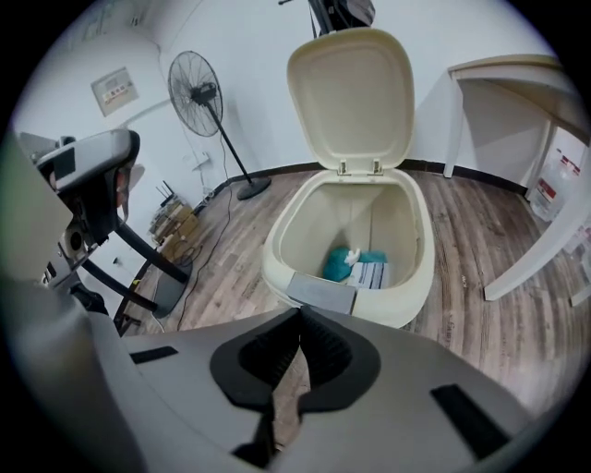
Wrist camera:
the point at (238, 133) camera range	132.5 centimeters
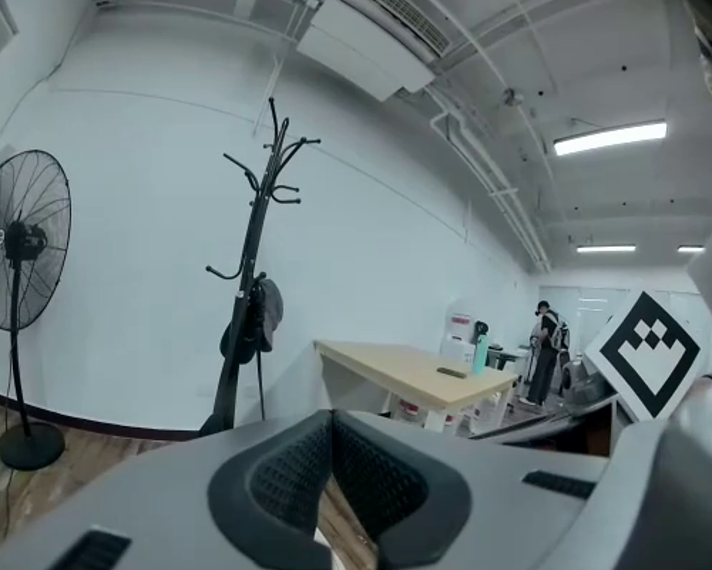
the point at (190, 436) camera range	95.6 centimeters
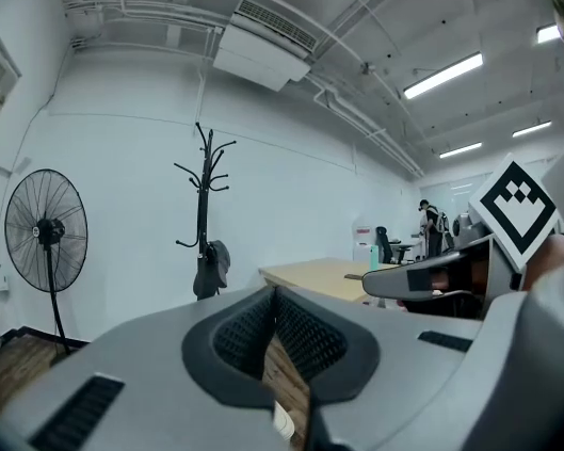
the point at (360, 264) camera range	167.9 centimeters
